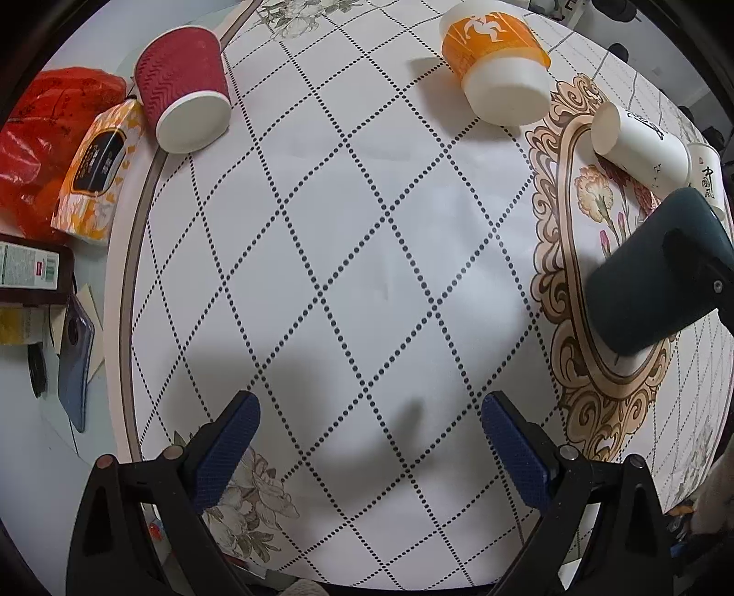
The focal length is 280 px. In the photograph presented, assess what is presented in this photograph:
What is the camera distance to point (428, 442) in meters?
0.163

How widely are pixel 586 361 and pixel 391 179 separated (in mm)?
187

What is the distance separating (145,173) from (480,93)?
0.281m

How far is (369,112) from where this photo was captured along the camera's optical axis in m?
0.167

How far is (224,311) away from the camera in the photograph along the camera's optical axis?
171 millimetres

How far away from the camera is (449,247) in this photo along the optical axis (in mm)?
164

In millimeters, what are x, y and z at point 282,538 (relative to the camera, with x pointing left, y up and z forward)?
(69, -184, 167)

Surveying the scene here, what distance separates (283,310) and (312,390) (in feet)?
0.173

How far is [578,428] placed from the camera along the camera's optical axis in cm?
15.6

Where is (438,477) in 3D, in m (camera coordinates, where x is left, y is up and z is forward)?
(-0.047, -0.111, 0.162)

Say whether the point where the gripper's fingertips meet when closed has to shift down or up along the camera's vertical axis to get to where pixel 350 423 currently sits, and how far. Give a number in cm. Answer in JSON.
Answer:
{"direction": "down", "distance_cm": 3.5}

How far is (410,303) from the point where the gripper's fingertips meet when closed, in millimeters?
58

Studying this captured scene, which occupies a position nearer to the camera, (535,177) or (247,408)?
(247,408)

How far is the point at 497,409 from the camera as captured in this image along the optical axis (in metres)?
0.098

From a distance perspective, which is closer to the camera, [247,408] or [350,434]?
[247,408]

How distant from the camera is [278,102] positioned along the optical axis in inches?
6.75

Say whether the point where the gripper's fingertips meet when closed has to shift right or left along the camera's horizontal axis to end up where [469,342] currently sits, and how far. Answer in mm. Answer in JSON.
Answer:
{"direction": "right", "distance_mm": 61}

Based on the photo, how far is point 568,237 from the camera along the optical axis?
159 mm

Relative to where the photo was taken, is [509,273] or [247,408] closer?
[247,408]

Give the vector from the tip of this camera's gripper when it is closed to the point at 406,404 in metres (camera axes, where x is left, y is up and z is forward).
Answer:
(-0.024, -0.021, 0.033)

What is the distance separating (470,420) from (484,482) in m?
0.053

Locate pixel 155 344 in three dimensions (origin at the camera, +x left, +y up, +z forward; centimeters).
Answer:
(16.7, -2.6, 17.5)

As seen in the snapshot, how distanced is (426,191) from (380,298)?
7.4 cm

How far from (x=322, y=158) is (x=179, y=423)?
0.735 feet

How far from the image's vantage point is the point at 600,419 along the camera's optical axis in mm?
155
